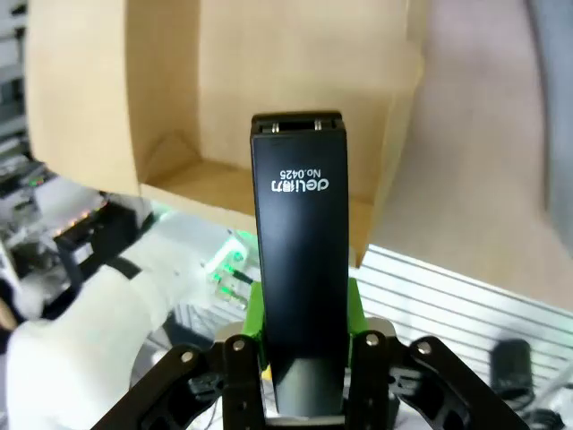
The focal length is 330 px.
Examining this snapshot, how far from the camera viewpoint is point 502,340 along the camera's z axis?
16.52 inches

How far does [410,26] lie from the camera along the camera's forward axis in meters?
0.126

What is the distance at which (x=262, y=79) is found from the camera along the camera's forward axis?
245mm

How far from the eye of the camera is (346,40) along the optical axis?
0.675 feet

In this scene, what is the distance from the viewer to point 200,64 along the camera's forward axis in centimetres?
25.8

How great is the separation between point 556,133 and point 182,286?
18.17 inches

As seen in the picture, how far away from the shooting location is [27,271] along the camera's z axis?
1.712 metres

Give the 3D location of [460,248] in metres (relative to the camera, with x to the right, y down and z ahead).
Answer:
(0.142, 0.024, 0.247)

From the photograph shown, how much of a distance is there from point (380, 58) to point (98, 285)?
39.0 centimetres

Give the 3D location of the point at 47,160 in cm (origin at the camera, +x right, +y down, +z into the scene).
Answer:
(-26.5, -6.4, 27.9)

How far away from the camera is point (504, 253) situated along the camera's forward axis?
0.758 ft

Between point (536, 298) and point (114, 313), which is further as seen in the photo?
point (114, 313)

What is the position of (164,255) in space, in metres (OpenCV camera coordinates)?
(-0.176, 0.049, 0.428)

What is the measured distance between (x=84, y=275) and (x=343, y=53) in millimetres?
1868

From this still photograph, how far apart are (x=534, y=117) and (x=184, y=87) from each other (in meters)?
0.276

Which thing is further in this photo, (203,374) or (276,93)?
(276,93)

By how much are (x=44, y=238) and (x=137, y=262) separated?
5.903 ft

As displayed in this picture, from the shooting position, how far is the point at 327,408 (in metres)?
0.123

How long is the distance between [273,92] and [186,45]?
0.282 ft

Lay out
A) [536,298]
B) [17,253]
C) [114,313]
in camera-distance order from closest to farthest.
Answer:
1. [536,298]
2. [114,313]
3. [17,253]

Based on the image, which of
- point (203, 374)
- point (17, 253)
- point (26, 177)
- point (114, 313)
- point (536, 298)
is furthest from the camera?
point (17, 253)

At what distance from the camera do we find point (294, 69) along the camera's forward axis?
0.758 feet

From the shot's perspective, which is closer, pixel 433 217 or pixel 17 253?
pixel 433 217
